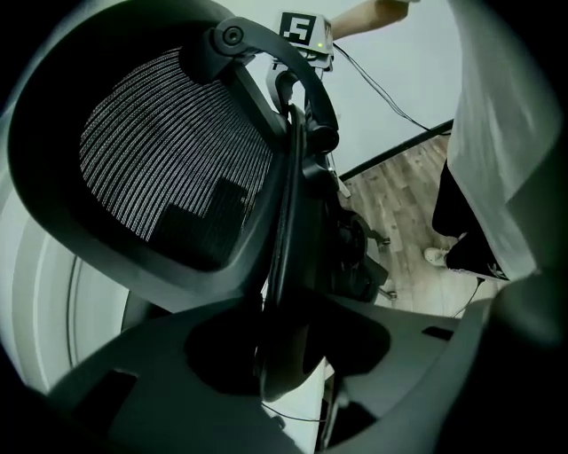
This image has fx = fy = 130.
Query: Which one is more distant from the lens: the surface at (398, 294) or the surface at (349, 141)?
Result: The surface at (349, 141)
